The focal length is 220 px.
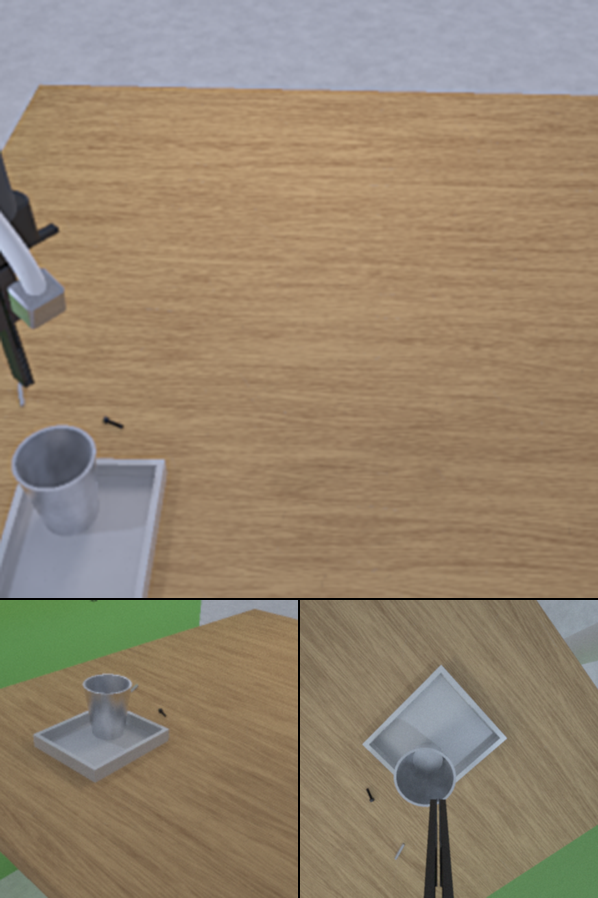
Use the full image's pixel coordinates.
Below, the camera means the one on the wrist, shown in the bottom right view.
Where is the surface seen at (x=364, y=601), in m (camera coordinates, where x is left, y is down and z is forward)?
(0.118, -0.204, 0.297)

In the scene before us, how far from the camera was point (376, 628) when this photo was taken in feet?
1.002

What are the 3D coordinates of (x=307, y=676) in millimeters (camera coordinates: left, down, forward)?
(212, -109, 314)

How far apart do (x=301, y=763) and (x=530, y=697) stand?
37.6cm

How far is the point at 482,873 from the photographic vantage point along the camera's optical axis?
1.329 feet

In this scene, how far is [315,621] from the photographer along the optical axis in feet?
0.979

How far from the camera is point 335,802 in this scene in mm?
361

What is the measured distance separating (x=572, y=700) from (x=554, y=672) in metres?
0.051

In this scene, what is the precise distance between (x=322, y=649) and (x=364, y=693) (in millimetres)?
85

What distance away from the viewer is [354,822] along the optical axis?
1.217 feet

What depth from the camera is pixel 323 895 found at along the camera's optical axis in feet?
1.318

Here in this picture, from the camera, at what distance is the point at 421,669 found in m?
0.321

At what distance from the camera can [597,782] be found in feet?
1.230

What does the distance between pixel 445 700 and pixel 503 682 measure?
0.289 feet

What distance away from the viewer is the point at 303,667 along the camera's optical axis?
311 millimetres

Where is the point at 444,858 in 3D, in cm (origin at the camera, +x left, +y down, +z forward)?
(0.2, 3.9, 7.9)
